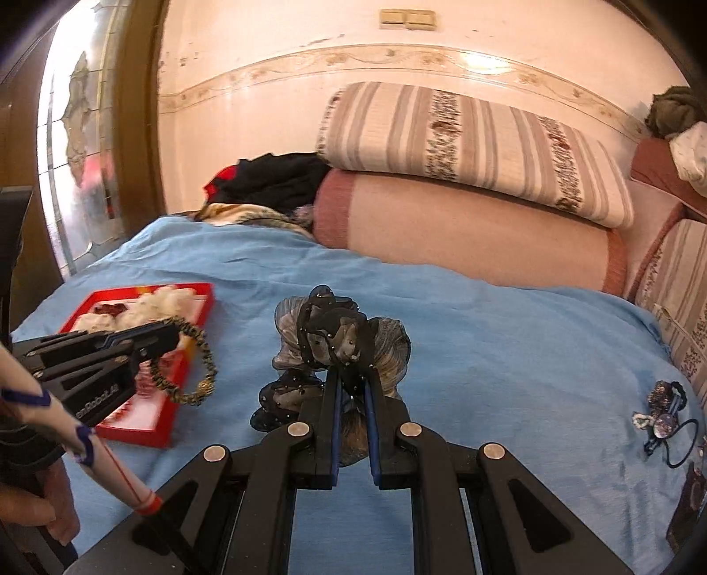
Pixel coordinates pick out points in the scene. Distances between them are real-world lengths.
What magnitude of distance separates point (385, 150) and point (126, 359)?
513 millimetres

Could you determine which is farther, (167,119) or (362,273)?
(167,119)

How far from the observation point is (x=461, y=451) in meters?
0.067

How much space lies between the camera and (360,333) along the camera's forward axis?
0.370 ft

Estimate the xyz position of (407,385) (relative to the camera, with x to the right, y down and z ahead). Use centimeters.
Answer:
(6.1, 8.2, 26.9)

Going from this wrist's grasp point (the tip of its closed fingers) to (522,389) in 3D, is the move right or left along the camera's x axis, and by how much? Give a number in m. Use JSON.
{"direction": "right", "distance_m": 0.201}

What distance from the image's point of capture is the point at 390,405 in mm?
90

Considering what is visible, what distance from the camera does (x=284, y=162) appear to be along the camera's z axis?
0.698 meters

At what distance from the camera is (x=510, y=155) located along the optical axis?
0.401m

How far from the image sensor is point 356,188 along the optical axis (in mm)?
551

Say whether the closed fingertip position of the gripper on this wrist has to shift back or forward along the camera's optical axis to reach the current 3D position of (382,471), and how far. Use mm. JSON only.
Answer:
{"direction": "back", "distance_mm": 67}

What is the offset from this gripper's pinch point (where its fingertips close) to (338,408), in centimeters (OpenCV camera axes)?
(-0.5, -0.2, -4.1)

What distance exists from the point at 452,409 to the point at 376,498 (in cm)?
11.6

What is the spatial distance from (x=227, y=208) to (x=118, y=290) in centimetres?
40.1

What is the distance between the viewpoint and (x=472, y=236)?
0.498 m

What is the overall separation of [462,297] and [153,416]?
1.484 feet

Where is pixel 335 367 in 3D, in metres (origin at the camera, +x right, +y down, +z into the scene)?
(-0.006, 0.026, 0.112)

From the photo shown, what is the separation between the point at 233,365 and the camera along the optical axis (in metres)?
0.279

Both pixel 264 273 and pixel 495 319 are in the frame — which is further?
pixel 264 273

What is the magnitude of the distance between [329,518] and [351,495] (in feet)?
0.086

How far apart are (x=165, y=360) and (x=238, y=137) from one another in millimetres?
934

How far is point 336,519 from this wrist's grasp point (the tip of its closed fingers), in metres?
0.124

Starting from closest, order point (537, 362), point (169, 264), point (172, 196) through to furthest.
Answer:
point (537, 362) < point (169, 264) < point (172, 196)

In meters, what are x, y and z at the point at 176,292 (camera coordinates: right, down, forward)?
(-0.246, -0.019, 0.330)

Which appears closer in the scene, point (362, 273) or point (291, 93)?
point (362, 273)

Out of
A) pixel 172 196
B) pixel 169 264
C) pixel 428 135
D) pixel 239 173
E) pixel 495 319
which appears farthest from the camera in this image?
pixel 172 196

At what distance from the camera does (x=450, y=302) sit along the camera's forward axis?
0.397 meters
